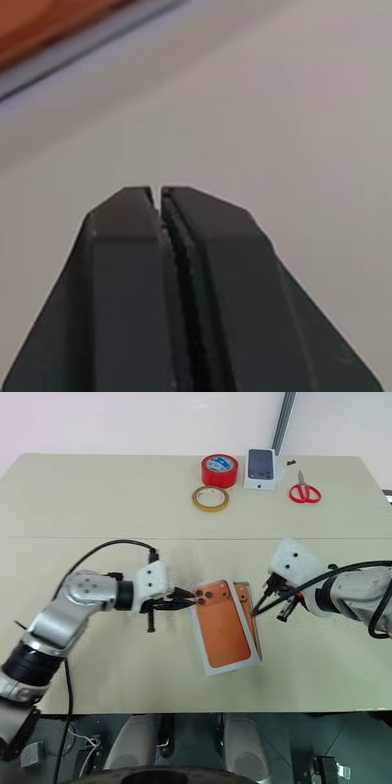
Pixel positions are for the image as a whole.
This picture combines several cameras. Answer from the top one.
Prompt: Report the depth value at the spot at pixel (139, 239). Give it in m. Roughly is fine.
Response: That's 0.08 meters.

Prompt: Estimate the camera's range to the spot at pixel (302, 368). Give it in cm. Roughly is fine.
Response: 7 centimeters or so.

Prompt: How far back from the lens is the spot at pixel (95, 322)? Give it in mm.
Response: 67 millimeters from the camera.

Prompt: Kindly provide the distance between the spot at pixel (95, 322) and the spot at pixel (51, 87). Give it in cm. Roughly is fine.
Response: Around 9 centimeters, point to point.

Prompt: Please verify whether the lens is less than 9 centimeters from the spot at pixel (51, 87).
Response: No

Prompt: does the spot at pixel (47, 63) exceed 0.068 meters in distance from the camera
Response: Yes

